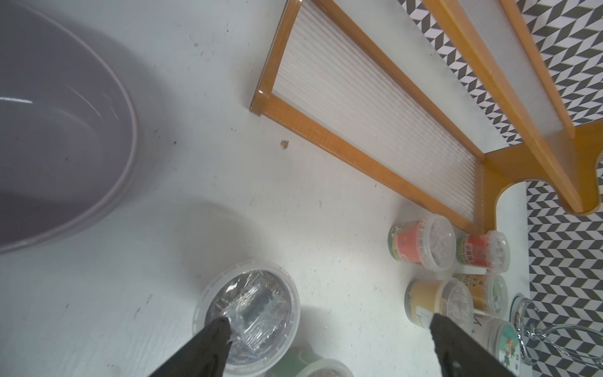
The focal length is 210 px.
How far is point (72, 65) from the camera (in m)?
0.137
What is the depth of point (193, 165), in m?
0.198
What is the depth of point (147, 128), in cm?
18.3
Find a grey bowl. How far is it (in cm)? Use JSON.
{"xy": [67, 114], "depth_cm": 15.2}
